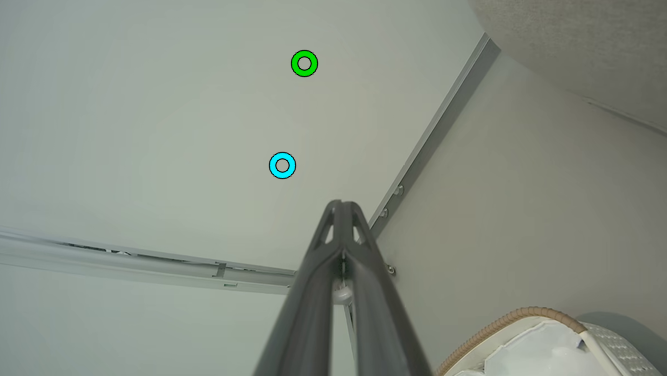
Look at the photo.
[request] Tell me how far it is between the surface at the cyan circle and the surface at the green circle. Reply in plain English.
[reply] Around 25.8 cm, point to point.
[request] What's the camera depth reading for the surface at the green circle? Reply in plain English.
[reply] Maybe 57.2 cm.
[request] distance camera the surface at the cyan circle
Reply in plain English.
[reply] 70.9 cm or so.
